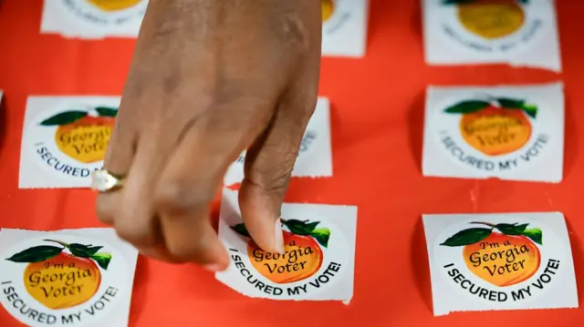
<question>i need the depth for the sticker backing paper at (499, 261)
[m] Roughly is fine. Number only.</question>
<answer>0.40</answer>
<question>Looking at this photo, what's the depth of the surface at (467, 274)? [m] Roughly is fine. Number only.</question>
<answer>0.40</answer>
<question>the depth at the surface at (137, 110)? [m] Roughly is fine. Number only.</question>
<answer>0.32</answer>
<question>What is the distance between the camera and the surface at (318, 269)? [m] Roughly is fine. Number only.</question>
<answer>0.40</answer>
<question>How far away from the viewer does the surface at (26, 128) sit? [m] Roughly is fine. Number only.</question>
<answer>0.43</answer>
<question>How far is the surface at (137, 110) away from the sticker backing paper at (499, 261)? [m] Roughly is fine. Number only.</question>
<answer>0.16</answer>
